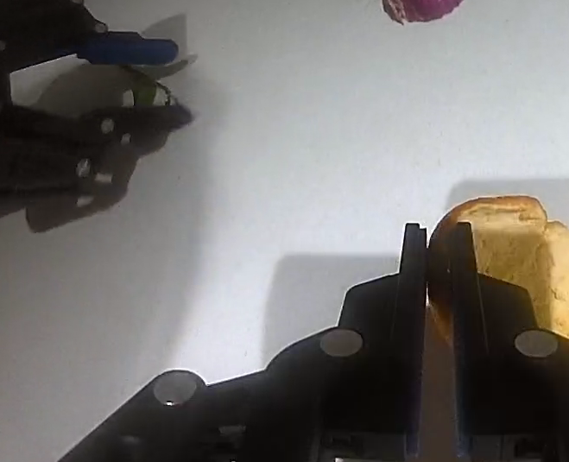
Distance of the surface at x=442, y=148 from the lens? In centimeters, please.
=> approximately 21.4 centimeters
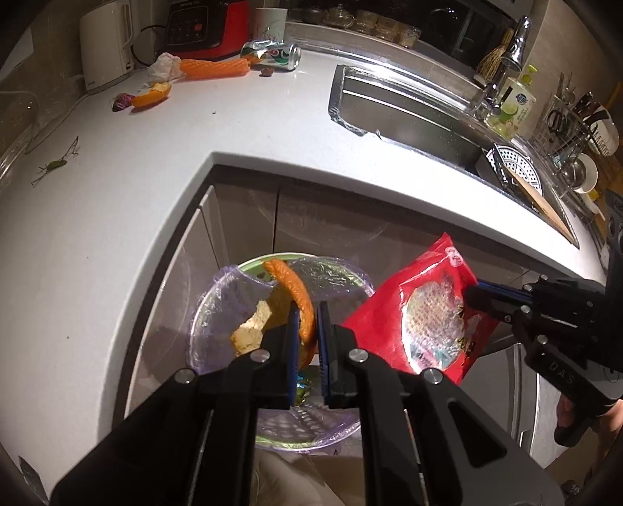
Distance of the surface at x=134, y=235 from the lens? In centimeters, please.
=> approximately 14.9 centimeters
